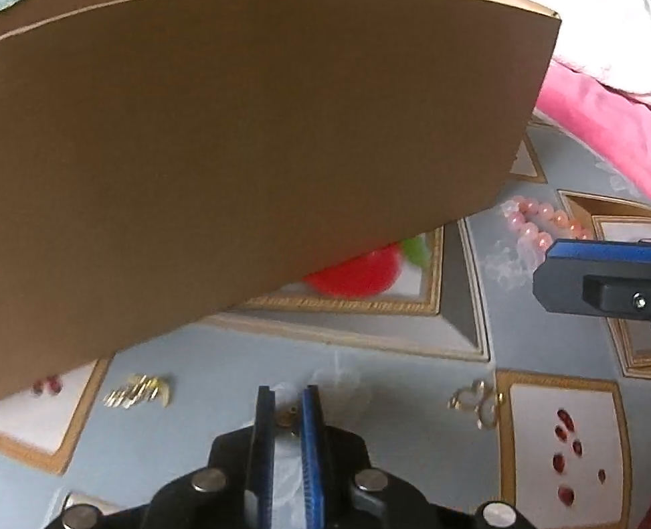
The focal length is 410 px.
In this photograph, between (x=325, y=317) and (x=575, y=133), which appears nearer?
(x=325, y=317)

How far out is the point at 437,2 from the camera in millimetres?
100

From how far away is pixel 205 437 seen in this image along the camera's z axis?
0.375 ft

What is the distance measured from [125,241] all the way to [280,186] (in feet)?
0.156

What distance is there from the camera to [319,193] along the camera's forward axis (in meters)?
0.133

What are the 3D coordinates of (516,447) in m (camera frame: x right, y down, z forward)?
(0.067, 0.060, 0.121)

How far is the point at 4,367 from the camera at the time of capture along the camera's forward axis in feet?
0.332

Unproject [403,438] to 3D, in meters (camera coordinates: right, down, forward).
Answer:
(0.026, 0.054, 0.121)

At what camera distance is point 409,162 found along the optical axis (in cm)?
14.7

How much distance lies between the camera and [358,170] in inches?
5.32

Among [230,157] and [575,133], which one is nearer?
[230,157]

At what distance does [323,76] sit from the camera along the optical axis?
10.1 cm

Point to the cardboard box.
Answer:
(160, 174)

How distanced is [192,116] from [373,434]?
4.11 inches

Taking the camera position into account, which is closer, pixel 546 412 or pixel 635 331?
pixel 546 412

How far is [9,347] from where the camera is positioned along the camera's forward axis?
98 millimetres

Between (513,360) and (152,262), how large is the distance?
0.134 metres
